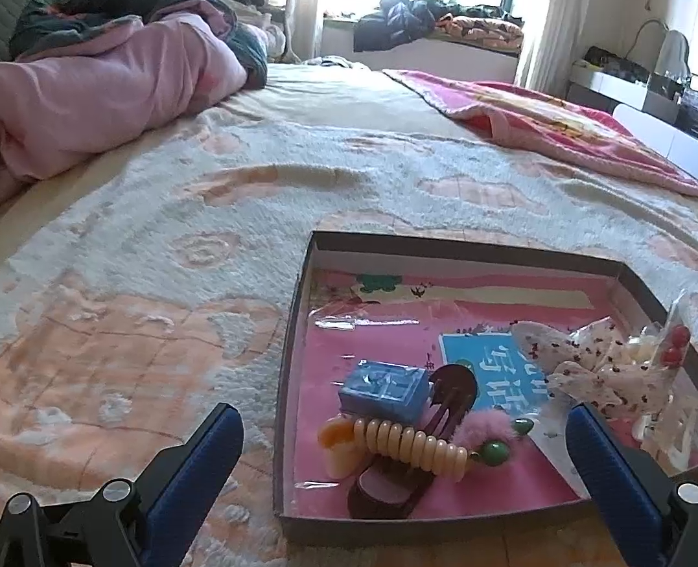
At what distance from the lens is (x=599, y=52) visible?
216.5 cm

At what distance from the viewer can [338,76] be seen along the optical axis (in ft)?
4.22

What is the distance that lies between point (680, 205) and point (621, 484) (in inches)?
34.68

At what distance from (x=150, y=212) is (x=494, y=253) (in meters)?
0.36

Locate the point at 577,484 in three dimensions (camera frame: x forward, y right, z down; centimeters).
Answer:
(17.4, 12.4, 11.2)

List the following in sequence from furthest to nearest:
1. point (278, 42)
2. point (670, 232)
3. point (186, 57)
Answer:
point (278, 42)
point (186, 57)
point (670, 232)

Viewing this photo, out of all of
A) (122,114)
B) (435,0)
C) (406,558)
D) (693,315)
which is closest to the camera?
(406,558)

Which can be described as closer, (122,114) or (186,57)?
(122,114)

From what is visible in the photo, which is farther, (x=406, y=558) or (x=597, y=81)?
(x=597, y=81)

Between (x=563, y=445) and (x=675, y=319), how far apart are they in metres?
0.13

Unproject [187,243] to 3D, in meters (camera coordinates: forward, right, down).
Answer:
(0.370, -0.159, -0.039)

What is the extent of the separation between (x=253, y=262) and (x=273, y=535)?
0.789 ft

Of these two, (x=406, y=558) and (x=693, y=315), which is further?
(x=693, y=315)

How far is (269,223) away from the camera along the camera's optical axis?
1.332 feet

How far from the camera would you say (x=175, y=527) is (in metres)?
0.07

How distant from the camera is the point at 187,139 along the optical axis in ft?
1.95

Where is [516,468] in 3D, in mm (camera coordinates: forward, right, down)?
(189, 90, 103)

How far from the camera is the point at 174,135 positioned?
0.62 m

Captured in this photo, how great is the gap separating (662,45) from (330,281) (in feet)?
10.28

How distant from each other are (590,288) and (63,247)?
0.54 metres

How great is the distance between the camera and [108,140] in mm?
555

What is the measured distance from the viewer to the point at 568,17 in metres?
2.03

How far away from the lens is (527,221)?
45.4 centimetres
